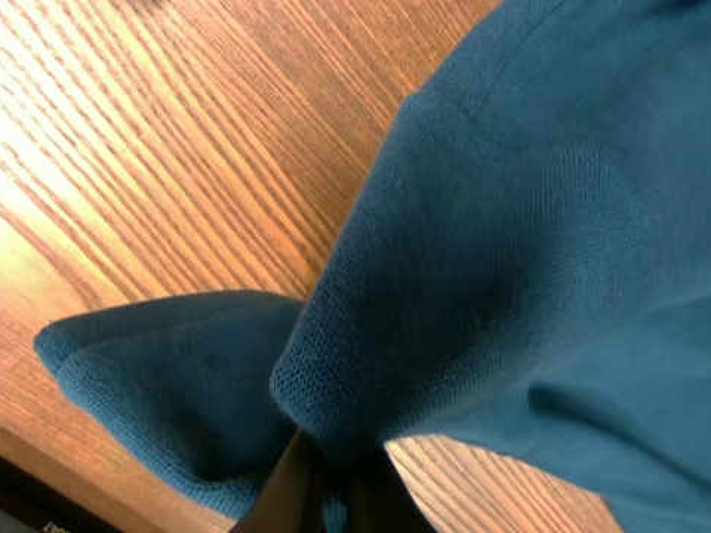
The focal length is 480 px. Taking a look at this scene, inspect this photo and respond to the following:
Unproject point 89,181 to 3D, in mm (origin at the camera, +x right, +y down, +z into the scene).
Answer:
(-115, -37, 204)

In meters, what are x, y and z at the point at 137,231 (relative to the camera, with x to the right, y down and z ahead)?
(-0.100, -0.016, 0.215)

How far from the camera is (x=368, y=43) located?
19.1 cm

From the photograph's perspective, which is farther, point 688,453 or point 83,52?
point 688,453

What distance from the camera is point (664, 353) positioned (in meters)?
0.255

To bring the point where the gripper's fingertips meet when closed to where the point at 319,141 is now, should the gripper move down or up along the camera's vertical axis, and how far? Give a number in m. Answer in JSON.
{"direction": "up", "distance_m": 0.087}

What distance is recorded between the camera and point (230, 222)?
217 millimetres

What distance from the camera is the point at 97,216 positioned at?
0.211 m

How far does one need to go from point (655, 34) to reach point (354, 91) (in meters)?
0.119

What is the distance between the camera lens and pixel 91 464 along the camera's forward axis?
0.271 meters

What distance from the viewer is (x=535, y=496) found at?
0.313m

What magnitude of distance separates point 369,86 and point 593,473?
0.258 meters

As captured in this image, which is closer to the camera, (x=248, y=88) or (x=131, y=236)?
(x=248, y=88)

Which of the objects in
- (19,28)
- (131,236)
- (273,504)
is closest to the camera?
(273,504)

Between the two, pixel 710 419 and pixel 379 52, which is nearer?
pixel 379 52

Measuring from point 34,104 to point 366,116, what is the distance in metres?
0.135

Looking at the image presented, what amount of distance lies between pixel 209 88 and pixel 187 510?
249 millimetres

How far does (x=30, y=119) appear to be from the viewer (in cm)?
19.1

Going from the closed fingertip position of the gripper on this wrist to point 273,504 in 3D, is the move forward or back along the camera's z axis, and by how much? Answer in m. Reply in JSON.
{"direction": "back", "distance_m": 0.034}

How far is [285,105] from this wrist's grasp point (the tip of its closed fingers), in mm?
146

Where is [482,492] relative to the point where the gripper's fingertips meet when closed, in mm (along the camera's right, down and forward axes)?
(84, 110, 212)

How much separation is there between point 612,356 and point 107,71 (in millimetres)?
272

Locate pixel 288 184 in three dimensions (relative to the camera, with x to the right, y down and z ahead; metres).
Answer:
(-0.030, -0.036, 0.212)

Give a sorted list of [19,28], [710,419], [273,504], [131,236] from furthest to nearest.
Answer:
[710,419] > [131,236] > [19,28] > [273,504]

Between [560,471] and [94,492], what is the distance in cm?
27.9

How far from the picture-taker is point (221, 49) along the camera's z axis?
0.614 feet

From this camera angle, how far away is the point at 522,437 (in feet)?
0.880
